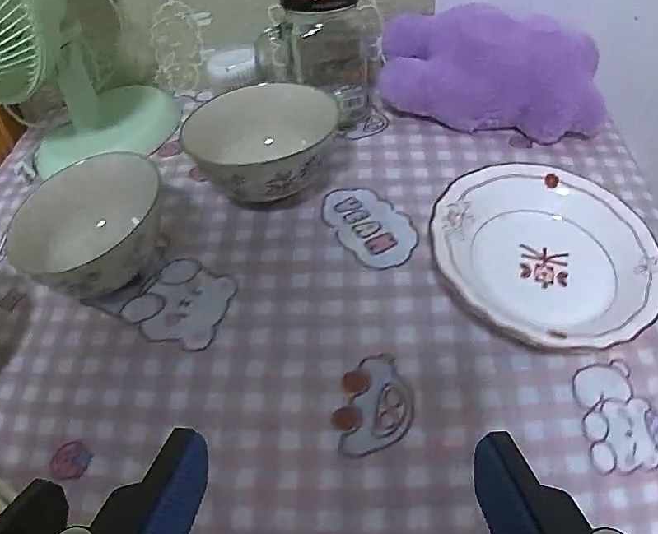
Estimate the distance that separates the spot at [224, 225] and the spot at [498, 126]. I need it in centimeters. Answer in JSON.
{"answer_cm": 27.6}
Which is the more distant of the spot at [641, 243] and the spot at [498, 126]? Answer in JSON.
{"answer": "spot at [498, 126]"}
depth of the spot at [116, 435]
I need it in centimeters. Answer in JSON.
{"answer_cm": 28.6}
Depth of the spot at [387, 327] from the viewer in centimeters? Answer in JSON.
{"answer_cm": 32.7}
Please report the distance between the lens and the spot at [379, 99]. I need it in centimeters. Answer in JSON.
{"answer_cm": 51.5}
From where this photo was taken, how far away is the spot at [113, 466] in centimeters? Answer in JSON.
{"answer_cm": 27.2}
